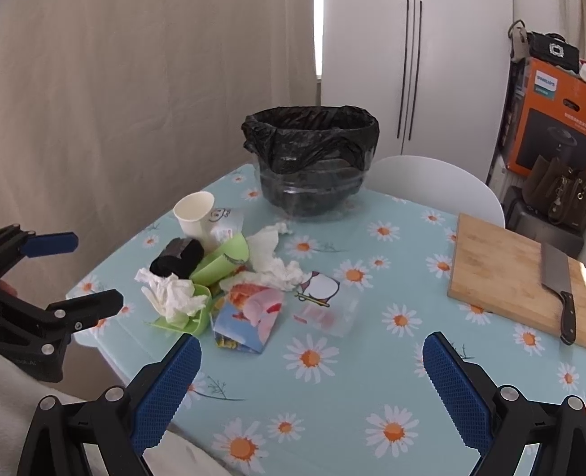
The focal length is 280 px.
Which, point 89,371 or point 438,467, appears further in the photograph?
point 89,371

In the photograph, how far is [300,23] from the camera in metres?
1.064

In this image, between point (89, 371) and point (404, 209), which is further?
point (89, 371)

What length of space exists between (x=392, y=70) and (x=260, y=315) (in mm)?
1382

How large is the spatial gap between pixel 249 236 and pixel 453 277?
0.361 meters

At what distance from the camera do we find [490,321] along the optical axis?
319 millimetres

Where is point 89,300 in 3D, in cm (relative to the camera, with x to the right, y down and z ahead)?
(-12.1, 3.4, 12.7)

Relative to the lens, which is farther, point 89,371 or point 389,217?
point 89,371

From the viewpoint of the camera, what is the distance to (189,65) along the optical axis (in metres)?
0.705

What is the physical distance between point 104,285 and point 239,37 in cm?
92.7

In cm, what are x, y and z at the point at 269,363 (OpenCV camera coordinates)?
(-2.9, 14.9, 30.4)

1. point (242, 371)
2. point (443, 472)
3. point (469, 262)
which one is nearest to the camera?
point (443, 472)

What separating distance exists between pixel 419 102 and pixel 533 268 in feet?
3.698

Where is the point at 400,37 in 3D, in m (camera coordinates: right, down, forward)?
(0.509, -1.019, 1.036)

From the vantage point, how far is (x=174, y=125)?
75.5 centimetres

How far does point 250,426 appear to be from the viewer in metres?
0.241

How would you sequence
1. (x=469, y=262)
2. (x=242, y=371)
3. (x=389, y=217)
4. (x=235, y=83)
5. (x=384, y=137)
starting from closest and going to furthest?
(x=242, y=371) → (x=469, y=262) → (x=389, y=217) → (x=235, y=83) → (x=384, y=137)

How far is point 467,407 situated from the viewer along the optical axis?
0.061m

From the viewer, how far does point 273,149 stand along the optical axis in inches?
17.29

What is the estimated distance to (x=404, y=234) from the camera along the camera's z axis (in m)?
0.493

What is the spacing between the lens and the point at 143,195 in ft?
2.425

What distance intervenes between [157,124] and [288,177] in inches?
20.41

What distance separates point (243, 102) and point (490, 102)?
115.0 cm
